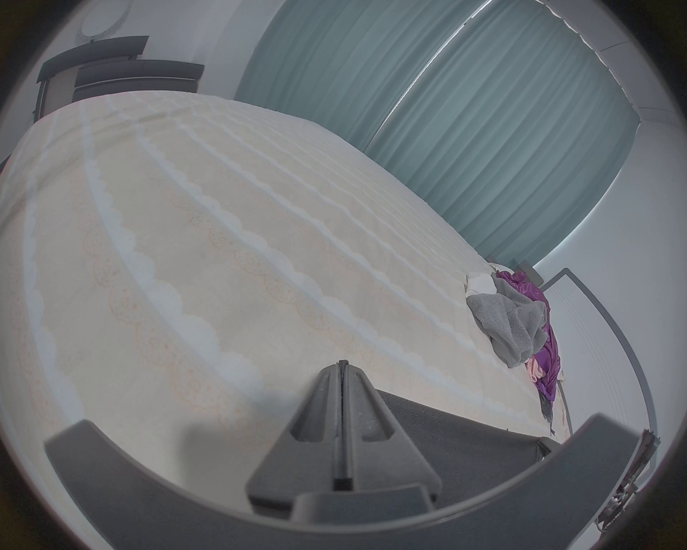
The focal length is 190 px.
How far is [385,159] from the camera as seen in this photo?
1.261 m

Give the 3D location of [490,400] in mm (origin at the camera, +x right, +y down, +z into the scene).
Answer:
(185, 157, 165)

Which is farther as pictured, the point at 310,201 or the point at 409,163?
the point at 409,163

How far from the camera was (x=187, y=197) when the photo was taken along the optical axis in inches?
4.87

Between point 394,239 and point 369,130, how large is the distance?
4.519ft

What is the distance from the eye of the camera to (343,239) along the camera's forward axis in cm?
20.8

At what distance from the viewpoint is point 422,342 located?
6.60 inches

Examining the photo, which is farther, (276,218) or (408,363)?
(276,218)

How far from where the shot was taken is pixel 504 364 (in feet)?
0.819

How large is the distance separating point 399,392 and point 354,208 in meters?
0.257

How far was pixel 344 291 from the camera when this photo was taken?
0.510 feet

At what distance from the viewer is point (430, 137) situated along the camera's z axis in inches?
41.50

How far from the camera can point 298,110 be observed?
1274 mm

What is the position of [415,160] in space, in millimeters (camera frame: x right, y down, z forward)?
(538, -842, 1184)

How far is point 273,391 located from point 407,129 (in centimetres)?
158.1

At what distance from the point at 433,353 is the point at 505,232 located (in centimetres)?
160.6

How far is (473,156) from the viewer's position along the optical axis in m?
0.995

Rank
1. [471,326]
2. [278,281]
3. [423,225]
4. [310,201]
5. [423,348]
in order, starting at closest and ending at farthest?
[278,281]
[423,348]
[310,201]
[471,326]
[423,225]

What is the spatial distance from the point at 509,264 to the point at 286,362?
186.7cm

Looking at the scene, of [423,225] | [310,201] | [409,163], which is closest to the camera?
[310,201]

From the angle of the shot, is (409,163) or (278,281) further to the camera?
(409,163)

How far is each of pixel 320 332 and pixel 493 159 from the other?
1602 mm

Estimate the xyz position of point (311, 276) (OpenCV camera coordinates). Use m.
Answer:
(-0.025, 0.001, 0.146)
